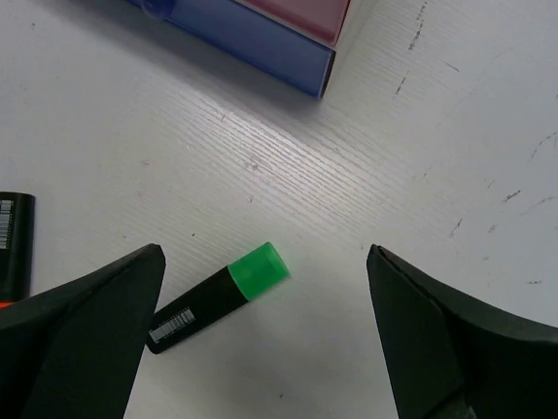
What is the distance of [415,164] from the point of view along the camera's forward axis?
10.18 inches

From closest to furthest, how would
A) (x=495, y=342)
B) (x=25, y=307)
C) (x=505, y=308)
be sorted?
(x=495, y=342)
(x=25, y=307)
(x=505, y=308)

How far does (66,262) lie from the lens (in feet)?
0.862

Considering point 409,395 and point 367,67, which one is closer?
point 409,395

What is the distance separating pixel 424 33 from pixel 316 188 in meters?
0.131

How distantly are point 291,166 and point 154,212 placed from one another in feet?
0.326

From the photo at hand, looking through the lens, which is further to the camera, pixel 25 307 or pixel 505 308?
pixel 505 308

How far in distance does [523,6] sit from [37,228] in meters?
0.372

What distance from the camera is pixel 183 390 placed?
258 millimetres

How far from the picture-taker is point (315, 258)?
0.847 feet

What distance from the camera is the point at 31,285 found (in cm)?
26.2

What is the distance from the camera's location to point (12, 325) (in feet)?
0.235

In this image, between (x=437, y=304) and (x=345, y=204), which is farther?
(x=345, y=204)

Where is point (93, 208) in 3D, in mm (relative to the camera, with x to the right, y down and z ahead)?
(-129, -1, 264)

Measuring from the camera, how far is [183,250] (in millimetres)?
261

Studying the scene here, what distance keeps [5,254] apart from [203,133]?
0.504ft

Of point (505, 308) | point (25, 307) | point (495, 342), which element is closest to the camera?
point (495, 342)

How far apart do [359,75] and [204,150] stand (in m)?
0.118

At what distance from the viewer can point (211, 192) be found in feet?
0.858

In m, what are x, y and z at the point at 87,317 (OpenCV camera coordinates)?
(-0.046, 0.026, 0.092)

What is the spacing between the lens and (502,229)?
0.838ft

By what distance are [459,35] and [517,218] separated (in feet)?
0.433

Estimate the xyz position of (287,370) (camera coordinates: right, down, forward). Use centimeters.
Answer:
(0.6, 10.9, 25.6)
